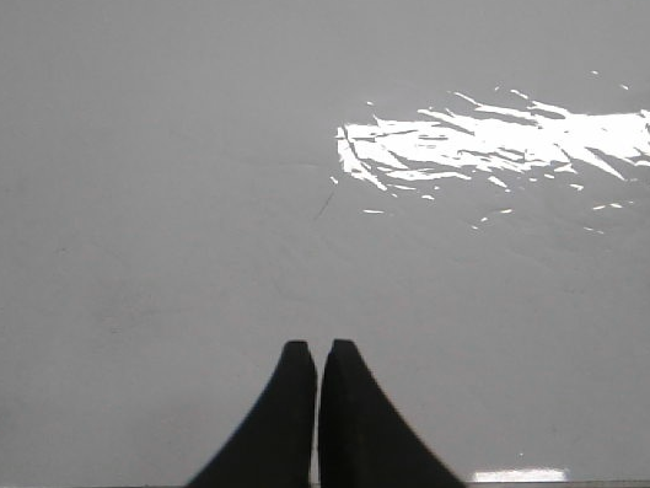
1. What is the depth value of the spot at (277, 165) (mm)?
292 millimetres
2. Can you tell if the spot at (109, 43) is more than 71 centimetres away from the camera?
no
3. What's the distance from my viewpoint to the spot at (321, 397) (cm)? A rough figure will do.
10 centimetres
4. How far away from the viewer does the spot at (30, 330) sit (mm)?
262 millimetres
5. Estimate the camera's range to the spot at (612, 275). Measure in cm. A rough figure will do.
28 centimetres
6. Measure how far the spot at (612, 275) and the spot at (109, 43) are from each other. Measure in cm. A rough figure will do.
27 centimetres
